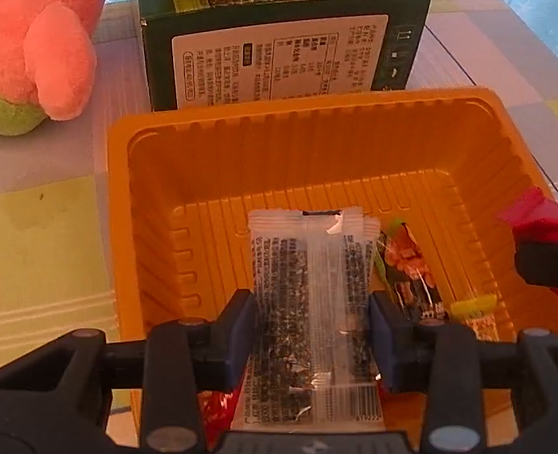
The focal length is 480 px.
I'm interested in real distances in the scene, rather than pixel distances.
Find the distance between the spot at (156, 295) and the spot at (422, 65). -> ~35.2 cm
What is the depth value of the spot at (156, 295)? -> ~25.4 cm
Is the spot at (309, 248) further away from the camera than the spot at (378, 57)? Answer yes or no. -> no
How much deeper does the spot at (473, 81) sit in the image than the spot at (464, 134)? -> ~11.3 cm
